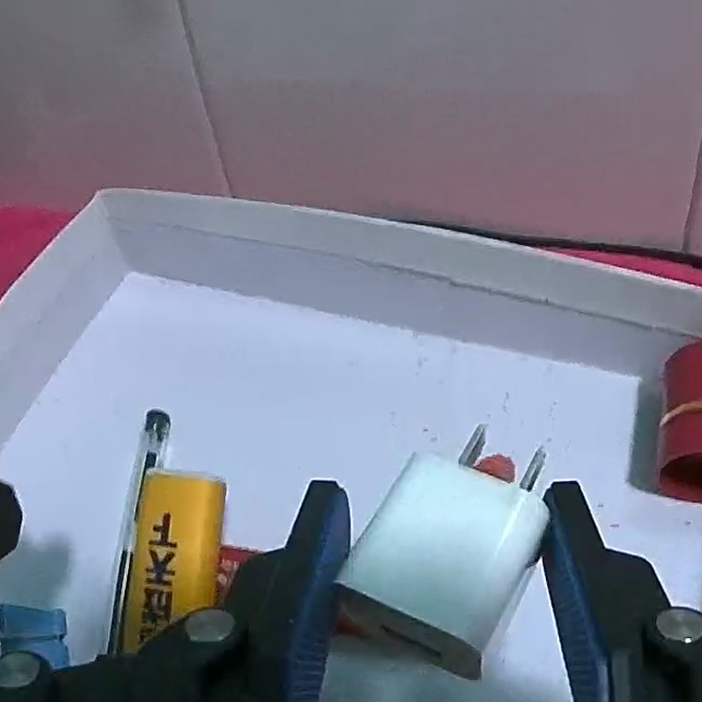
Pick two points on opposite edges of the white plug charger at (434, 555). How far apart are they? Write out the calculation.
Real size ≈ 2.7 cm
Opposite edges: (368, 521), (518, 600)
Size in pixels = √((518 − 368)² + (600 − 521)²) = 170 px
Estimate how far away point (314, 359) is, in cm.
22.7
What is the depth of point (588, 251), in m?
0.266
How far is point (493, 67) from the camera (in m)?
0.220
